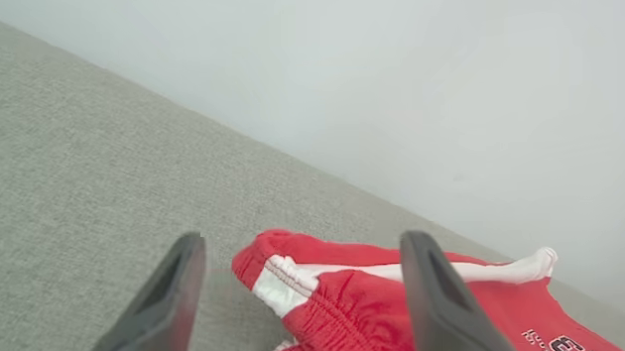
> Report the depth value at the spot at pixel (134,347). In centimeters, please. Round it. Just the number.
7
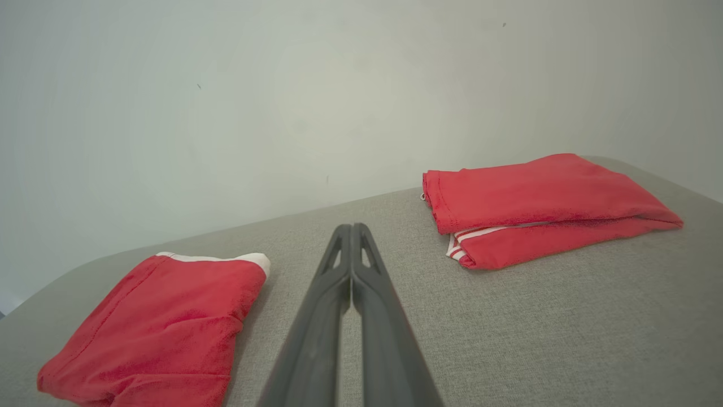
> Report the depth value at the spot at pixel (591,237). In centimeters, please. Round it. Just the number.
25
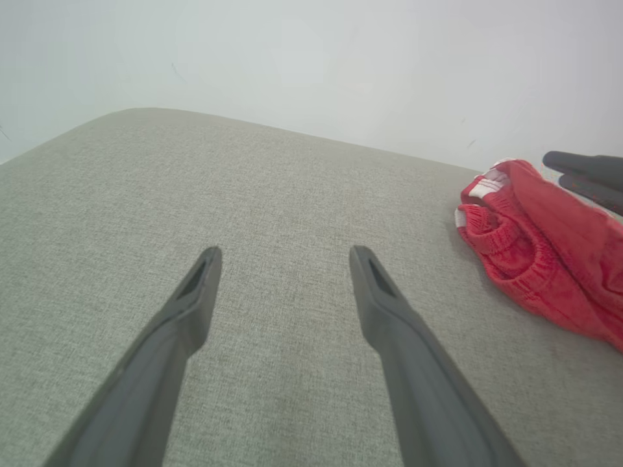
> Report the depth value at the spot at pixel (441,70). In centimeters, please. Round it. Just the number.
57
